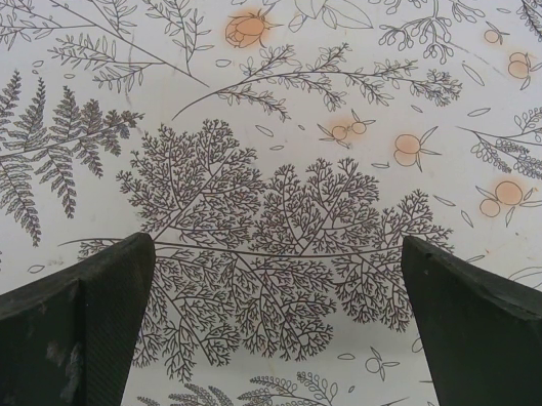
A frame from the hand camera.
Guess how far the spot at (538, 128) is from the lens. Measure in millimeters. -> Its depth is about 178mm.
Measure how far the spot at (362, 159) and the spot at (528, 229) are from each other. Measure in millimeters. -> It comes to 76mm.
The spot at (528, 229) is how far from the camera? Measure in millimeters. -> About 169mm.
